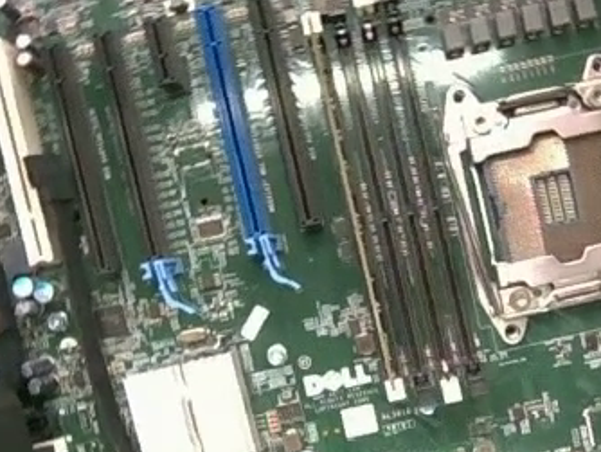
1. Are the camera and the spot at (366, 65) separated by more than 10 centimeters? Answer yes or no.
yes
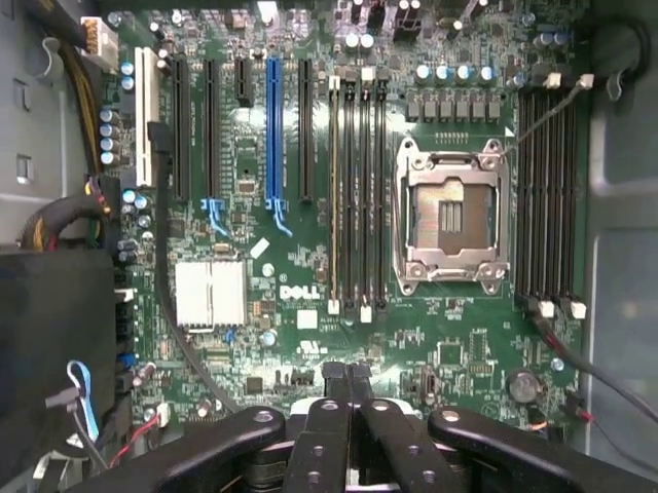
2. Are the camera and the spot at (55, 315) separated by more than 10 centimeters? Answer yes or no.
yes
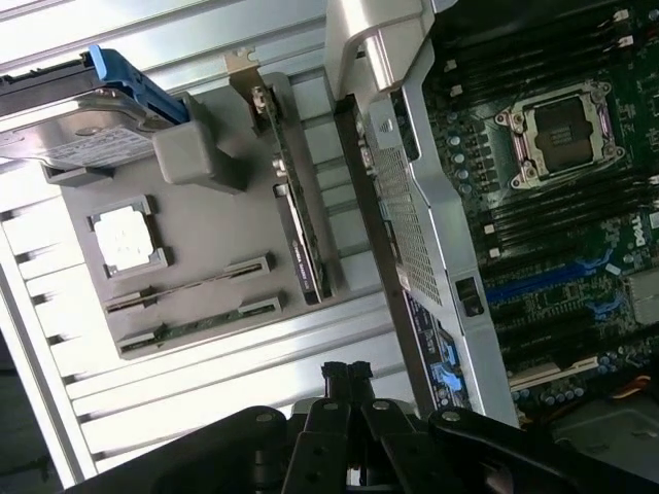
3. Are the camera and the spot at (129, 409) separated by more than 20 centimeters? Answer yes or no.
yes
